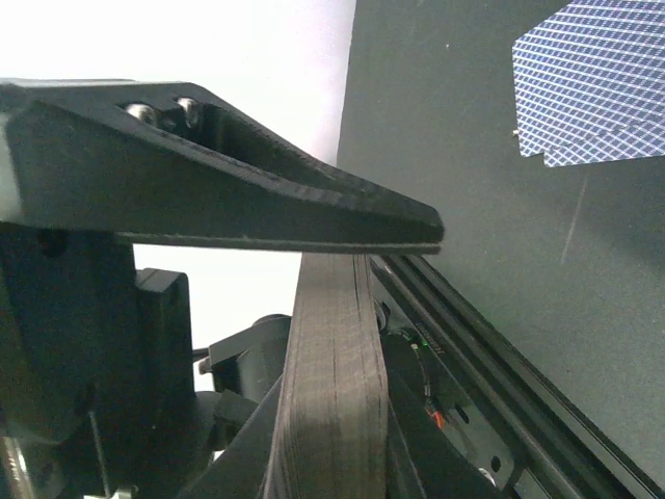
Q1. From the camera's point of view, is the spot at [448, 113] more than 10 centimeters away?
A1. yep

Q2. Which one is more distant from the lens: the spot at [130, 329] or the spot at [604, 262]?
A2. the spot at [604, 262]

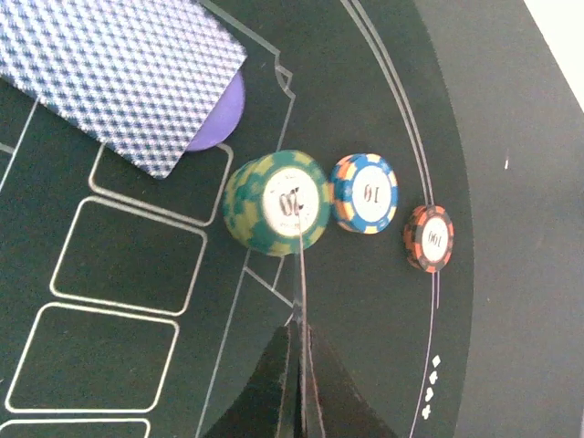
Q3. From the camera's point of view, is the spot at [37, 157] more than 8 centimeters away?
A3. yep

Q4. Which one is more distant from the lens: the spot at [324, 158] or the spot at [38, 53]?
A4. the spot at [324, 158]

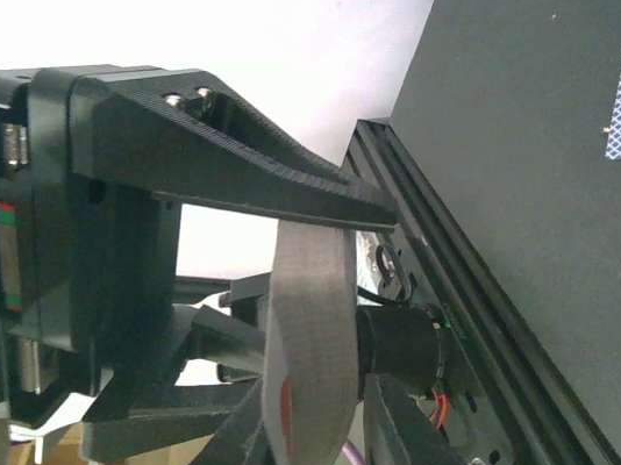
Q5. From the camera's point of view, is the spot at [30, 241] more than 6 centimeters away?
A5. yep

Q6. Which one is more distant from the lens: the spot at [33, 35] or the spot at [18, 374]?
A6. the spot at [33, 35]

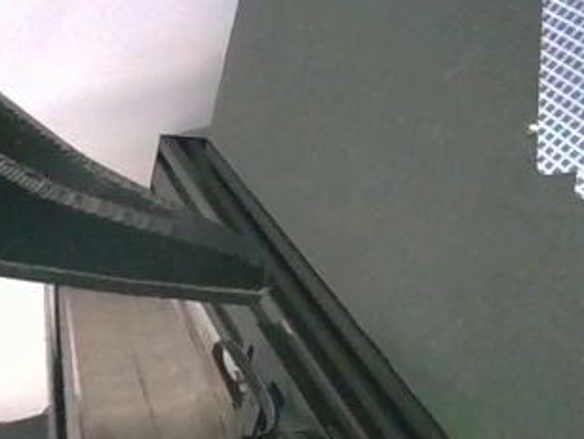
Q7. From the camera's point of view, is the spot at [455, 38] more than 10 centimeters away?
A7. yep

Q8. Which one is more distant from the lens: the spot at [387, 71] or the spot at [259, 187]?
A8. the spot at [259, 187]

